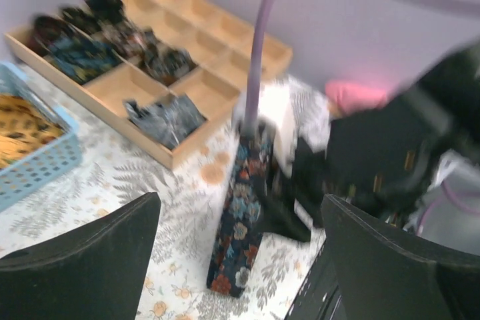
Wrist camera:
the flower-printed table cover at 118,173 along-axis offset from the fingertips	22.5 centimetres
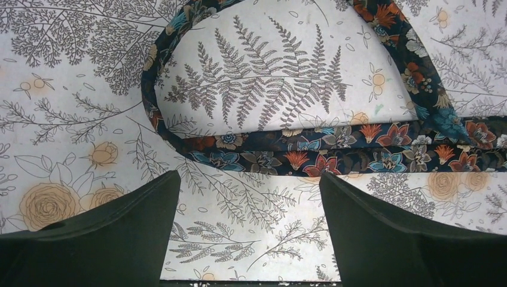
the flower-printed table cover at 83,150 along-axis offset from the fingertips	4.1 centimetres
